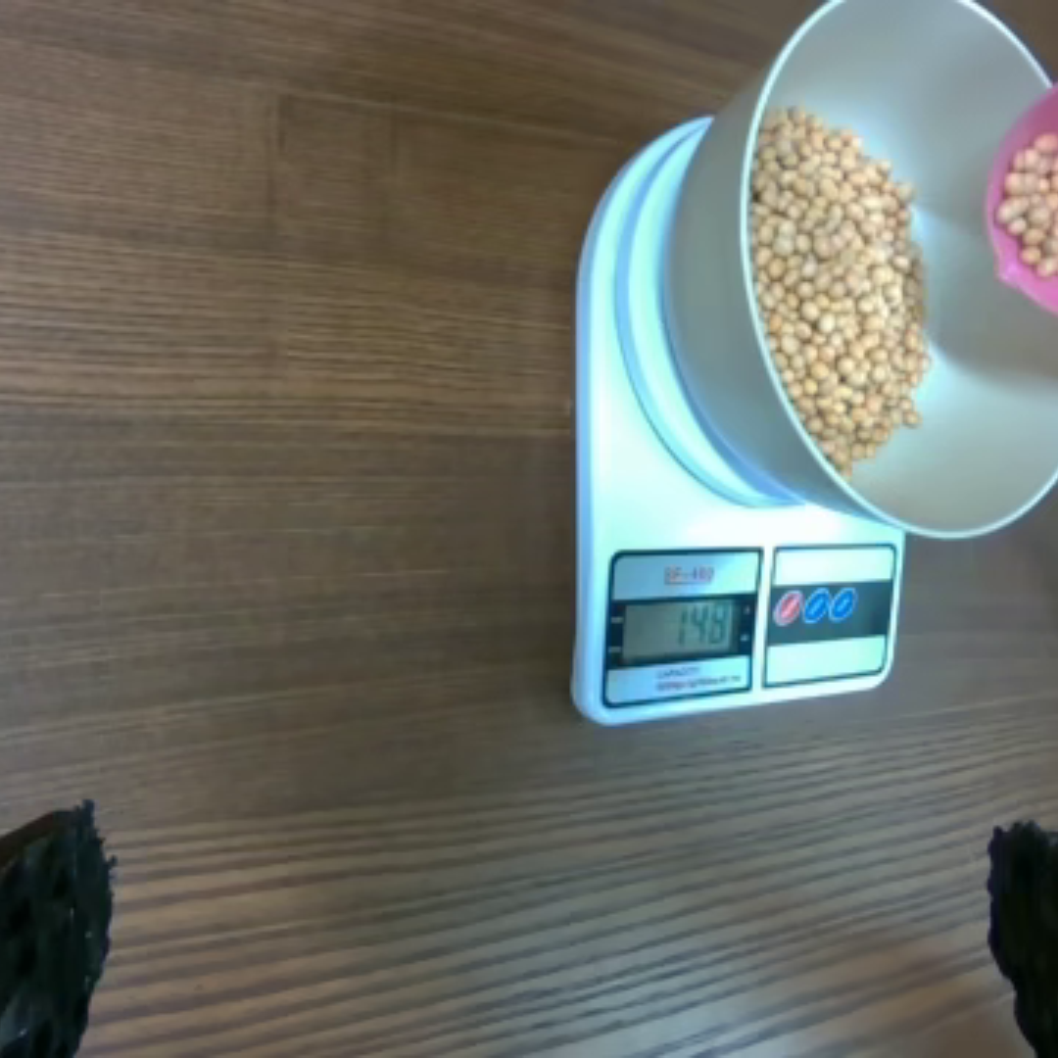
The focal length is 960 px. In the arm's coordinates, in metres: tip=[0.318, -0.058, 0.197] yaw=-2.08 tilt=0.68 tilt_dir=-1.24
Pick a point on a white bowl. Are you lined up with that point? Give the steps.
White bowl: at (912, 72)
Where the gripper would land, going straight down: (227, 661)
Error right in the picture ≈ 0.202 m
Error up in the picture ≈ 0.195 m
Picture right, in the arm's axes = (cos(yaw), sin(yaw)) = (cos(-2.08), sin(-2.08)) = (-0.487, -0.873)
Picture up, in the arm's axes = (-sin(yaw), cos(yaw)) = (0.873, -0.487)
Move = error right × picture right + error up × picture up = 0.202 × (-0.487, -0.873) + 0.195 × (0.873, -0.487) = (0.072, -0.271) m
Target = tip + move = (0.318, -0.058) + (0.072, -0.271) = (0.390, -0.329) m
Length of the move = √(0.072² + (-0.271)²) = 0.280 m
Lined up (within 0.02 m)? 0.280 ≥ 0.02, so no
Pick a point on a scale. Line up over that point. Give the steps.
Scale: at (736, 583)
Where the gripper would land, going straight down: (227, 661)
Error right in the picture ≈ 0.176 m
Error up in the picture ≈ 0.024 m
Picture right, in the arm's axes = (cos(yaw), sin(yaw)) = (cos(-2.08), sin(-2.08)) = (-0.487, -0.873)
Picture up, in the arm's axes = (-sin(yaw), cos(yaw)) = (0.873, -0.487)
Move = error right × picture right + error up × picture up = 0.176 × (-0.487, -0.873) + 0.024 × (0.873, -0.487) = (-0.065, -0.165) m
Target = tip + move = (0.318, -0.058) + (-0.065, -0.165) = (0.253, -0.223) m
Length of the move = √((-0.065)² + (-0.165)²) = 0.177 m
Lined up already (within 0.02 m)? 0.177 ≥ 0.02, so no
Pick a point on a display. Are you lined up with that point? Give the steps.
Display: at (671, 630)
Where the gripper would land, going straight down: (227, 661)
Error right in the picture ≈ 0.148 m
Error up in the picture ≈ 0.007 m
Picture right, in the arm's axes = (cos(yaw), sin(yaw)) = (cos(-2.08), sin(-2.08)) = (-0.487, -0.873)
Picture up, in the arm's axes = (-sin(yaw), cos(yaw)) = (0.873, -0.487)
Move = error right × picture right + error up × picture up = 0.148 × (-0.487, -0.873) + 0.007 × (0.873, -0.487) = (-0.066, -0.133) m
Target = tip + move = (0.318, -0.058) + (-0.066, -0.133) = (0.252, -0.191) m
Length of the move = √((-0.066)² + (-0.133)²) = 0.148 m
Lined up (within 0.02 m)? 0.148 ≥ 0.02, so no
